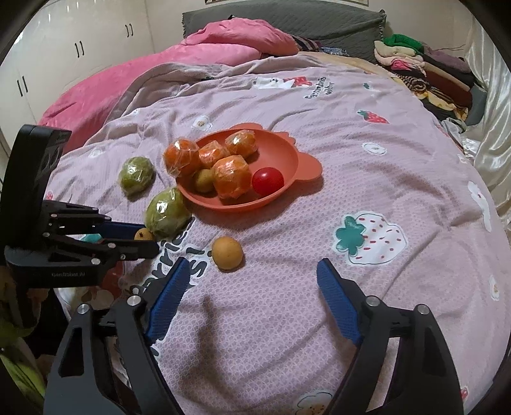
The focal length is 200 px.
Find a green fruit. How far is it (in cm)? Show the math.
Position in the image: (203, 179)
Edges: (202, 169), (204, 193)
Apparent size = √((204 − 202)² + (193 − 169)²) = 24 px
Real size ≈ 2.5 cm
Distance = focal length × real size / apparent size = 200 × 2.5 / 24 = 20.8 cm
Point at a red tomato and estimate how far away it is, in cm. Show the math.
Position in the image: (267, 180)
Edges: (253, 188), (281, 173)
Apparent size = √((281 − 253)² + (188 − 173)²) = 32 px
Real size ≈ 2.9 cm
Distance = focal length × real size / apparent size = 200 × 2.9 / 32 = 18.1 cm
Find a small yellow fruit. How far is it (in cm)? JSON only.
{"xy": [226, 250], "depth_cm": 15.0}
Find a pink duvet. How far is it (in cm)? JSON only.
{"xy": [233, 42], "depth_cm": 65.7}
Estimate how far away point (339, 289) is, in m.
0.082
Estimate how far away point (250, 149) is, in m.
0.230
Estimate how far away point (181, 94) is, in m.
0.414
